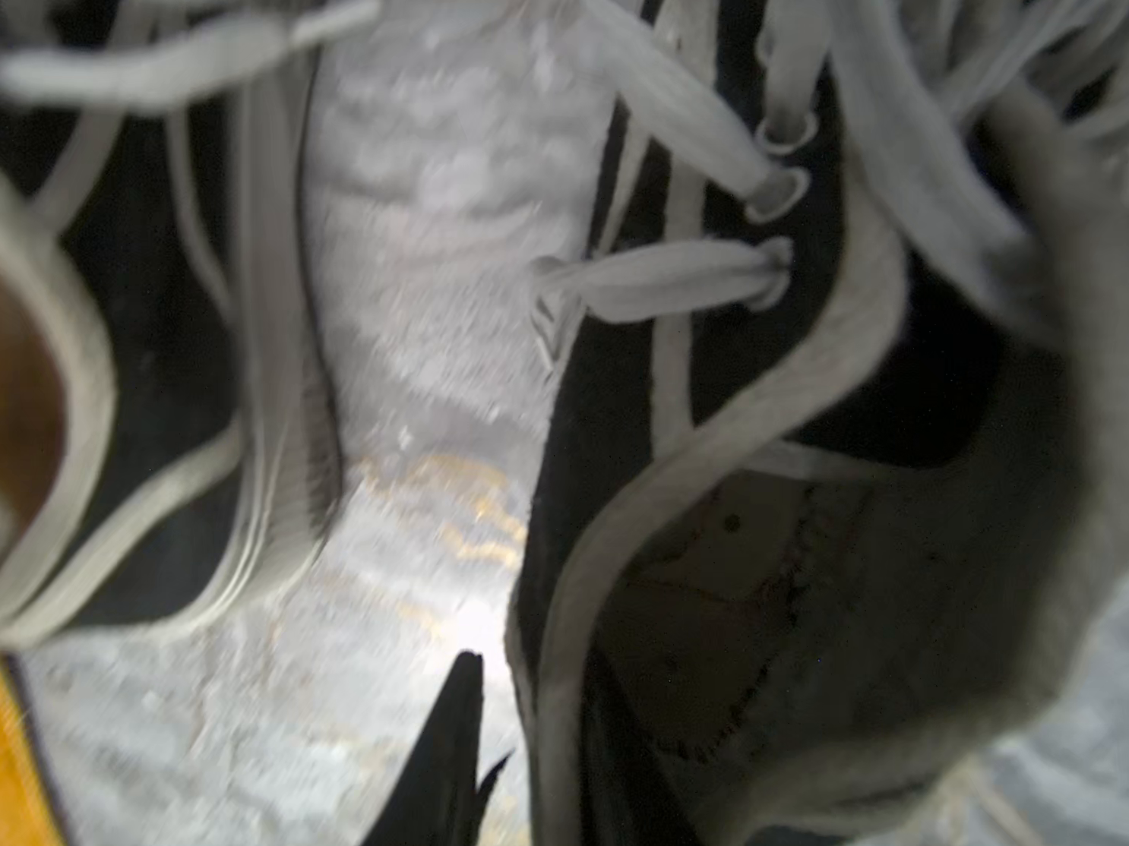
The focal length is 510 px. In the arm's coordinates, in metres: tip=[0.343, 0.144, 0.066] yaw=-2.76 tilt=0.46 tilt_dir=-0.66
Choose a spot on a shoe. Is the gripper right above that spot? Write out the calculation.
Shoe: pixel (86, 339)
Spot straight below the gripper: (535, 681)
Offset right in the image ≈ -0.084 m
Offset up in the image ≈ 0.059 m
Image right, in the arm's axes = (cos(yaw), sin(yaw)) = (cos(-2.76), sin(-2.76)) = (-0.928, -0.372)
Image up, in the arm's axes = (-sin(yaw), cos(yaw)) = (0.372, -0.928)
Move = offset right × image right + offset up × image up = -0.084 × (-0.928, -0.372) + 0.059 × (0.372, -0.928) = (0.100, -0.024) m
Goal = tip + move = (0.343, 0.144) + (0.100, -0.024) = (0.443, 0.120) m
Length of the move = √(0.100² + (-0.024)²) = 0.103 m
Lined up (within 0.02 m)? 0.103 ≥ 0.02, so no
